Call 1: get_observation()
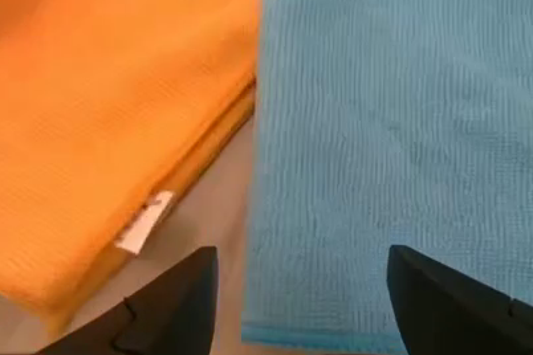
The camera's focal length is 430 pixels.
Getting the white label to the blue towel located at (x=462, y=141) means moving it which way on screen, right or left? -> right
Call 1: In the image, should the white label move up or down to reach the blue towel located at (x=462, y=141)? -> up
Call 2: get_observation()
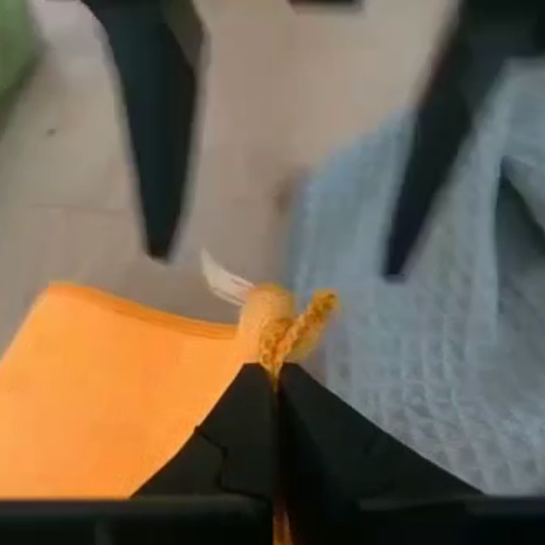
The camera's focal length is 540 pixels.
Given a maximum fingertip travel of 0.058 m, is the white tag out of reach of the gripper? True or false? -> true
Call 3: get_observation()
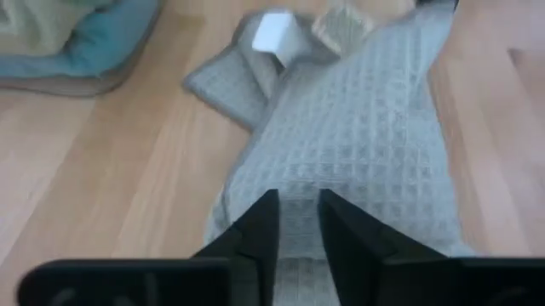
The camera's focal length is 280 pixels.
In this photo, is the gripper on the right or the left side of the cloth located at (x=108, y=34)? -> right
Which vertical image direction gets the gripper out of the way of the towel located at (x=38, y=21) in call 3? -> down
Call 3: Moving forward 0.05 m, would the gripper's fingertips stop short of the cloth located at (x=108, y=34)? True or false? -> true
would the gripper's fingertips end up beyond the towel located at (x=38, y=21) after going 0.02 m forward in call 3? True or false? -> false
